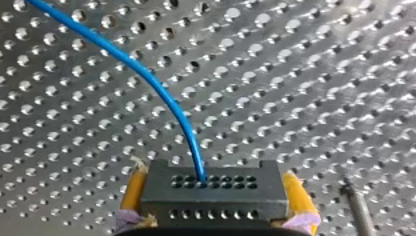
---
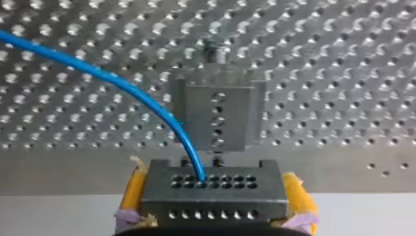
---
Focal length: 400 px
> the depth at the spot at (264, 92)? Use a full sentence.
Along the camera's viewing axis, the spot at (264, 92) is 185 mm out.
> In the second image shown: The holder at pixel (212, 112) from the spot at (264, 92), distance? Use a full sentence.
distance from the holder at pixel (212, 112) to the spot at (264, 92) is roughly 26 mm
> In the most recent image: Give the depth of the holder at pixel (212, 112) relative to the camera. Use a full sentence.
As far as I can tell, the holder at pixel (212, 112) is 187 mm from the camera.
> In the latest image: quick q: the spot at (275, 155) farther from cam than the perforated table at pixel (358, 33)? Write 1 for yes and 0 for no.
1
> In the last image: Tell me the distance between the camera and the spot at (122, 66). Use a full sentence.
The z-distance from the camera to the spot at (122, 66) is 306 mm.
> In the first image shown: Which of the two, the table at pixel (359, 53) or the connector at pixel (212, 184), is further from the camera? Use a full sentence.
Looking at the table at pixel (359, 53) and the connector at pixel (212, 184), the one further back is the table.
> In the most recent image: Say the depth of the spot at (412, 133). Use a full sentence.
The photo places the spot at (412, 133) at a depth of 341 mm.
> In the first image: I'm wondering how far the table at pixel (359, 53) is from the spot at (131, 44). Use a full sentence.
As the crow flies, the spot at (131, 44) to the table at pixel (359, 53) is 152 mm.
